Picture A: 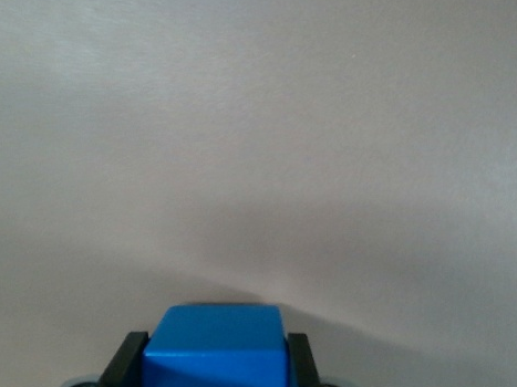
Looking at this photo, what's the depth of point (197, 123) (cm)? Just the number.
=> 18.2
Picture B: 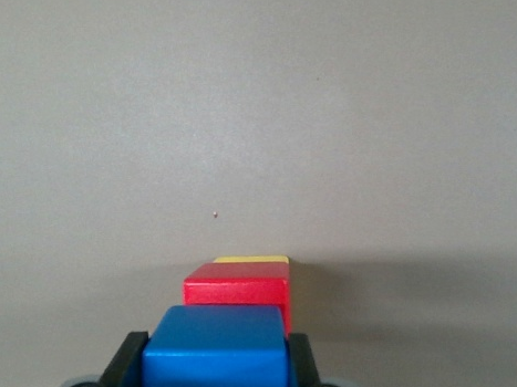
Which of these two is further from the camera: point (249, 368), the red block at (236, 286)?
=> red block at (236, 286)
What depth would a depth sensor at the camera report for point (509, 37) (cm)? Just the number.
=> 27.8
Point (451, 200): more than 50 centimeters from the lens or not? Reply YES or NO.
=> NO
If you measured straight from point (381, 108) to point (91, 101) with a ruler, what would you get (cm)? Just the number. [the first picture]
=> 12.3
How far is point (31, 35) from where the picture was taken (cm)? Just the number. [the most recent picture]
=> 29.8
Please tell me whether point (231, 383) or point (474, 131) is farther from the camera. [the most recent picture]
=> point (474, 131)
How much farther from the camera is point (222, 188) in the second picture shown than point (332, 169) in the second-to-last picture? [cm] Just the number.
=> 10.8
